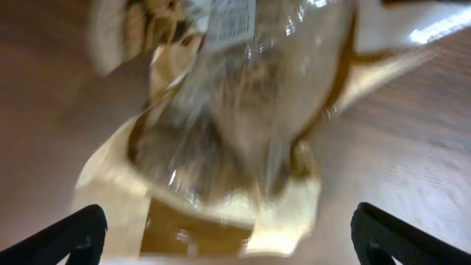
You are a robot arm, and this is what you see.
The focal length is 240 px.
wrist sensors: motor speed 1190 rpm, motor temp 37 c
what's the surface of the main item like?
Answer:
it's shiny and crinkly, with bright glare spots on it.
How much should the hand move in the plane normal to the approach direction to point right at the tan packet at [243, 132]?
Answer:
right by 0.2 in, up by 0.6 in
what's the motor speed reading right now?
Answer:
the motor speed is 1190 rpm.
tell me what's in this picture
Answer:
a blurry close-up of a tan and brown shiny packet on a dark brown surface, with two black gripper tips at the bottom corners.
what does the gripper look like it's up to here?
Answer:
it looks like it's moving in on a shiny packet, maybe to pick it up.
